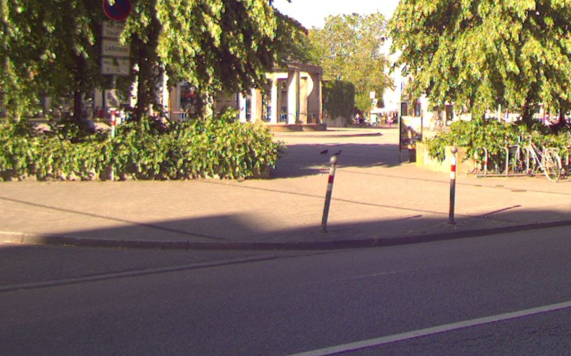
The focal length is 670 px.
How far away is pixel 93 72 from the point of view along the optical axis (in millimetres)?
14090

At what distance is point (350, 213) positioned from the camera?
9.97 m

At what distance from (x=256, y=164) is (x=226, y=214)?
189 inches

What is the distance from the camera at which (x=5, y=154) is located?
13.6m

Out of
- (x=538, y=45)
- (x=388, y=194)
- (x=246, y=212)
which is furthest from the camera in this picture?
(x=538, y=45)

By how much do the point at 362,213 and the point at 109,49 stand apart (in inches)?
265

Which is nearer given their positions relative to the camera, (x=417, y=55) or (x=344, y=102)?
(x=417, y=55)

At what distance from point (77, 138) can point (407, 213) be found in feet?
24.3

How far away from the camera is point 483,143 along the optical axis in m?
15.5

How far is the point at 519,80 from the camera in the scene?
15374mm

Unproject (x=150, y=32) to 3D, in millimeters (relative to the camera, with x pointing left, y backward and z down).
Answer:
(2916, -14799, -3076)

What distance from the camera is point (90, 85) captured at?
54.9 ft

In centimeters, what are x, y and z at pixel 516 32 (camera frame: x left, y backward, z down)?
(-553, -1524, -331)

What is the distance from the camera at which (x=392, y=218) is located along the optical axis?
959cm

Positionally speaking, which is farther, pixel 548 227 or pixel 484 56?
pixel 484 56

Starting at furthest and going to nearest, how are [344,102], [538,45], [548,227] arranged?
[344,102], [538,45], [548,227]

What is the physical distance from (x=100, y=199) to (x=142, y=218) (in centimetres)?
182

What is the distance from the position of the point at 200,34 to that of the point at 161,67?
2.13m

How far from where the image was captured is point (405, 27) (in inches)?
687

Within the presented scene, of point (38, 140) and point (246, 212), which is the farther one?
point (38, 140)

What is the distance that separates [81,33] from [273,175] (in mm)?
4635

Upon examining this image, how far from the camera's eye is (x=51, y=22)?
510 inches

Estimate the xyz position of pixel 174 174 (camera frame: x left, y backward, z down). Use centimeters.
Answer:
(225, -1425, -9)
